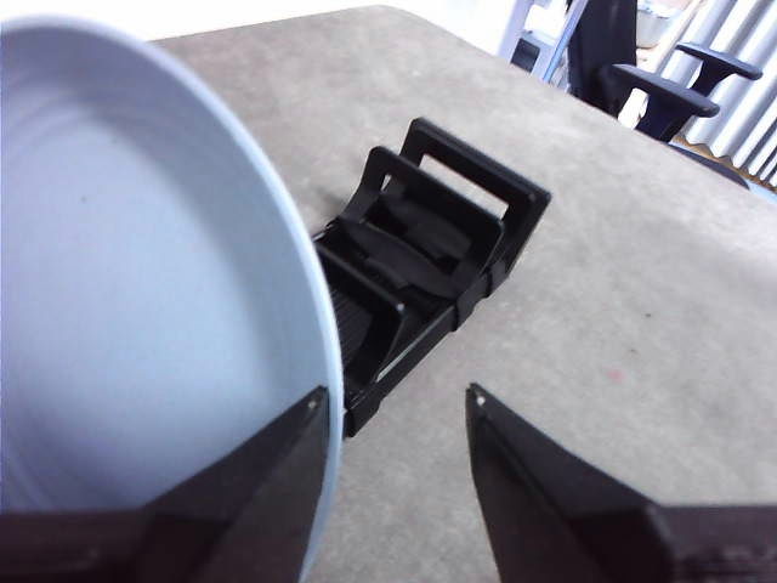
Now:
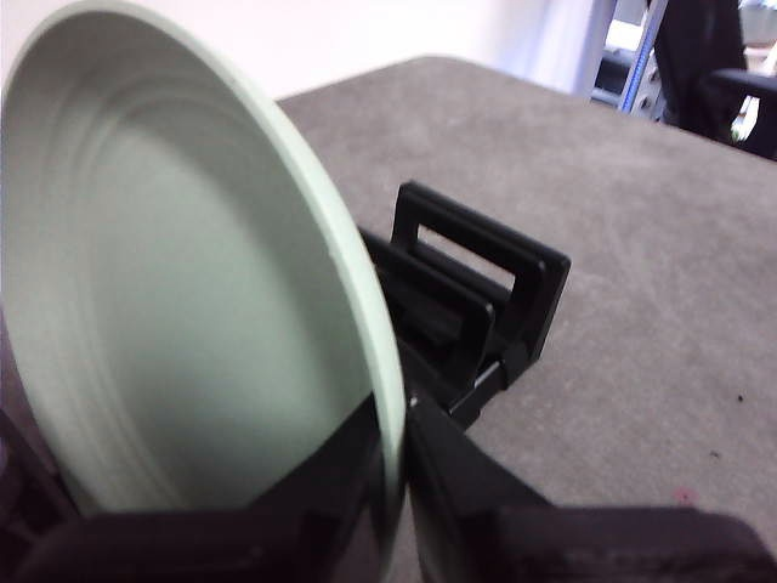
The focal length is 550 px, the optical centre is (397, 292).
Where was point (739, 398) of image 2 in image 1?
[648, 315]
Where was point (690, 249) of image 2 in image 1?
[610, 206]
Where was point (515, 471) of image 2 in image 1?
[500, 353]
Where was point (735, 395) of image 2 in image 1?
[644, 313]
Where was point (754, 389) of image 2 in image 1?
[657, 310]
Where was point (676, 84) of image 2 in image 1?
[582, 69]
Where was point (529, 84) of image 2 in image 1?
[477, 49]
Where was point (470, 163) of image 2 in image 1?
[436, 113]
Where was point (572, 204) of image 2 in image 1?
[522, 160]
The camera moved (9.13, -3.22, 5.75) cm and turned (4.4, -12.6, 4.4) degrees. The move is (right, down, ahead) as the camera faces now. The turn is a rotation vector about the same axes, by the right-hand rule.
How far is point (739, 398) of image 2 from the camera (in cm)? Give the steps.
Same point in image 1: (648, 315)
Lens distortion: small
With the camera's turn undone = (648, 315) rotated by (-4.4, 12.6, -4.4) degrees = (818, 337)
Parallax in x = 818 − 739 = 79 px
Pixels from centre = 818 − 397 = 421 px
Depth = (focal length × move right − pixels from centre × move ahead) ÷ parallax = (550 × 9.13 − 421 × 5.75) ÷ 79 = (5021.5 − 2420.75) ÷ 79 = 2600.75 ÷ 79 = 32.9 cm
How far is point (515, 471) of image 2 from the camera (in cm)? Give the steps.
Same point in image 1: (500, 353)
Lens distortion: small
With the camera's turn undone = (500, 353) rotated by (-4.4, 12.6, -4.4) degrees = (641, 389)
Parallax in x = 641 − 515 = 126 px
Pixels from centre = 641 − 397 = 244 px
Depth = (focal length × move right − pixels from centre × move ahead) ÷ parallax = (550 × 9.13 − 244 × 5.75) ÷ 126 = (5021.5 − 1403) ÷ 126 = 3618.5 ÷ 126 = 28.7 cm
